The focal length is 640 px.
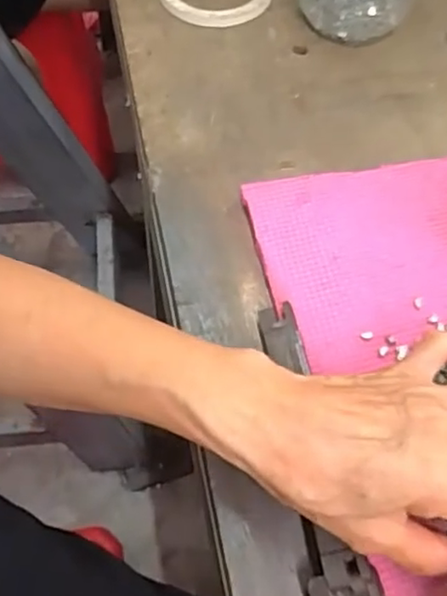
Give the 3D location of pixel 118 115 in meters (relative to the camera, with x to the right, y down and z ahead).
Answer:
(-0.235, -0.409, 1.387)

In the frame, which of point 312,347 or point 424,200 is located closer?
point 312,347

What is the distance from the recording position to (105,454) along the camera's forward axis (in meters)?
0.948

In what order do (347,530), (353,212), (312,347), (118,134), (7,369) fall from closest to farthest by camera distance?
1. (347,530)
2. (7,369)
3. (312,347)
4. (353,212)
5. (118,134)

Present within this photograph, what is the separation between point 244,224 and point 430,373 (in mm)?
160

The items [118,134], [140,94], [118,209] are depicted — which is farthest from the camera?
[118,134]

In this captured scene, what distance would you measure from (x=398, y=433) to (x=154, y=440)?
792 mm

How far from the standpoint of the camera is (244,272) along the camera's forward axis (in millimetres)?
406

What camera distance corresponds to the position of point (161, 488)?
1020 mm

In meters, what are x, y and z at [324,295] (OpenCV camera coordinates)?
(0.060, -0.002, 0.390)

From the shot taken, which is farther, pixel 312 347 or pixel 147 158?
pixel 147 158

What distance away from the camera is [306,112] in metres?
0.473

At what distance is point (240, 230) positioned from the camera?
1.377 ft

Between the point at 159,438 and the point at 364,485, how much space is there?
0.790 meters

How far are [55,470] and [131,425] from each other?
0.158m

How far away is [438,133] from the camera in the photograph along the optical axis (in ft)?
1.519

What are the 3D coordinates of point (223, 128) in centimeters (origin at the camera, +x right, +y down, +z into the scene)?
(0.0, -12.5, 46.2)

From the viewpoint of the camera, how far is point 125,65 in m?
0.493

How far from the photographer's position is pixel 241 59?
49.7 cm

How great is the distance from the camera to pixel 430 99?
1.583ft

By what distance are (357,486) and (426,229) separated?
199mm

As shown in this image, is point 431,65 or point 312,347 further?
point 431,65

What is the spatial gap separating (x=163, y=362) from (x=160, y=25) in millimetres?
320
